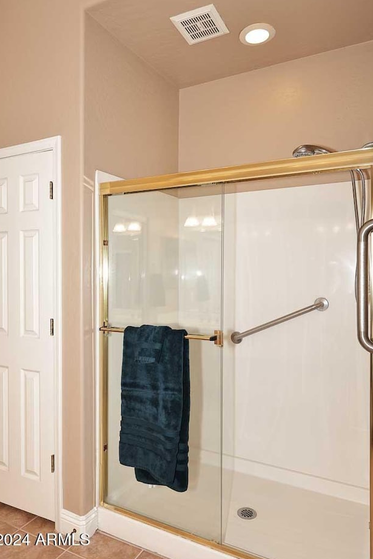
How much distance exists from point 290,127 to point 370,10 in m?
0.69

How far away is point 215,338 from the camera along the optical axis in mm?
1876

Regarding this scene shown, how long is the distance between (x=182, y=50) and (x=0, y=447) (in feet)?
8.21

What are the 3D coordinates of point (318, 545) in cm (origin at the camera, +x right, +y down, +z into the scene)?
(62, 125, 196)

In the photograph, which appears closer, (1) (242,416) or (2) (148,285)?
(2) (148,285)

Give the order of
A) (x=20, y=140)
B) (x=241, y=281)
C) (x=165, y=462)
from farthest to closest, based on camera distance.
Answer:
1. (x=241, y=281)
2. (x=20, y=140)
3. (x=165, y=462)

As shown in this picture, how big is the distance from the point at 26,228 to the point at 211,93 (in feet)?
5.08

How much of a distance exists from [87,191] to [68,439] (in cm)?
123

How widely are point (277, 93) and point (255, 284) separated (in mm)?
1201

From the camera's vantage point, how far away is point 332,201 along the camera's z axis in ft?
7.74

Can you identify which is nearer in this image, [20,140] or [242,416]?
[20,140]

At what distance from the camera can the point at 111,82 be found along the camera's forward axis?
222cm

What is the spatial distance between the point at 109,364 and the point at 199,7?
184cm

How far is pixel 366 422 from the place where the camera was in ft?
7.74

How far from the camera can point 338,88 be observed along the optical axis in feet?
7.88

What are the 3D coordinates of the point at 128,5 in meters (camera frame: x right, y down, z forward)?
(-0.28, -1.33, 2.00)

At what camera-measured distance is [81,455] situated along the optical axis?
203 cm

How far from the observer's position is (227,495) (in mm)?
2231

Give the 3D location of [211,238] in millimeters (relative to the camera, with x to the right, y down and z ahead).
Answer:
(115, -189, 1909)

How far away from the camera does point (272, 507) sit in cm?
229

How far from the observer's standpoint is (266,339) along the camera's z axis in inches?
104

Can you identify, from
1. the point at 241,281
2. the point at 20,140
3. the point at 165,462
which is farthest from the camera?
the point at 241,281
